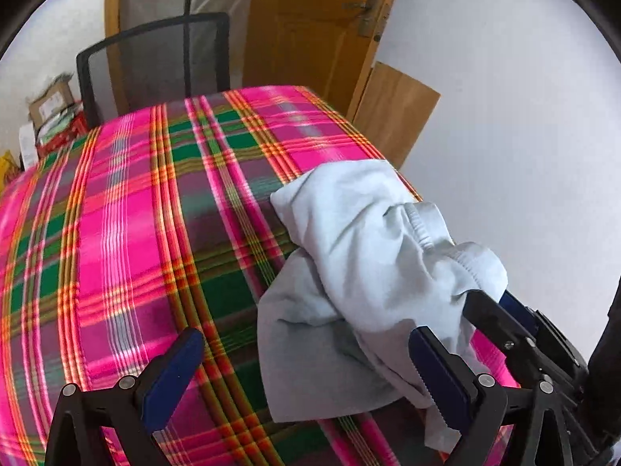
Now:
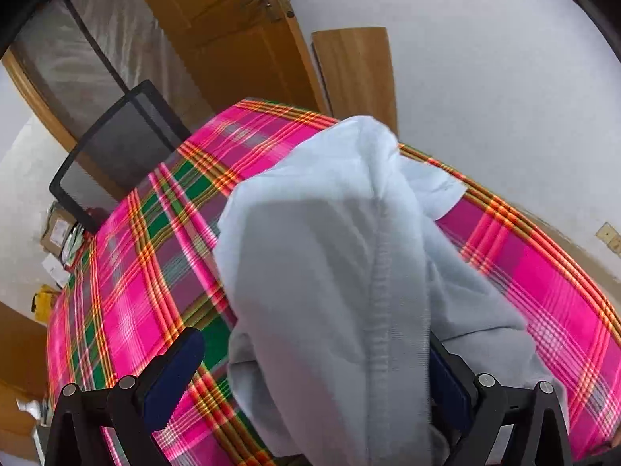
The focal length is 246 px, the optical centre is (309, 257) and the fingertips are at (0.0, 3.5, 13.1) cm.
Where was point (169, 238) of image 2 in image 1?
[198, 172]
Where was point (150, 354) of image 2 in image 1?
[137, 280]
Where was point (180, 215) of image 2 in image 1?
[215, 156]
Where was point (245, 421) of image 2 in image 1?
[247, 381]
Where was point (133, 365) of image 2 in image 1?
[108, 283]
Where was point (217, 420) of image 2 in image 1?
[209, 374]
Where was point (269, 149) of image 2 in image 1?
[322, 147]
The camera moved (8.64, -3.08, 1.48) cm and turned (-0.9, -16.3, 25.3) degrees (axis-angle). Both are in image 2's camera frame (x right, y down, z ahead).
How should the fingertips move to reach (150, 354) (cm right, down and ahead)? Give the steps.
Same point in image 1: (137, 280)
Lens distortion: too large to triangulate
Estimated depth: about 19.8 cm
Right of the camera: about -16.1 cm
Down from the camera: about 9.9 cm
From the fingertips = (right, down, depth) - fingertips = (-16.1, 9.9, 19.8) - (0.0, 3.5, 13.1) = (-16.1, 6.4, 6.7) cm
Between the fingers? no
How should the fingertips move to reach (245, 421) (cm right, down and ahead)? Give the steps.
Same point in image 1: (247, 381)
Lens distortion: too large to triangulate
Estimated depth: about 14.8 cm
Right of the camera: about -4.7 cm
Down from the camera: about 12.1 cm
From the fingertips = (right, down, depth) - fingertips = (-4.7, 12.1, 14.8) - (0.0, 3.5, 13.1) = (-4.7, 8.6, 1.7) cm
Between the fingers? no
